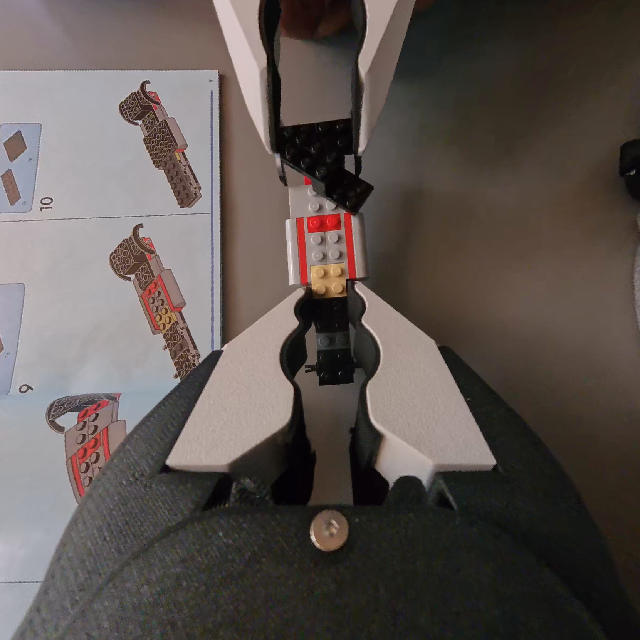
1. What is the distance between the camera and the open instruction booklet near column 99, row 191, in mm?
174
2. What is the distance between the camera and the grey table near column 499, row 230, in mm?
178
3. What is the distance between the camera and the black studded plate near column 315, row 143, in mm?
136
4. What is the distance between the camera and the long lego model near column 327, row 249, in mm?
147
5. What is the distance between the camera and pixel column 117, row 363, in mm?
155
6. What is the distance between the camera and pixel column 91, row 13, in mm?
199
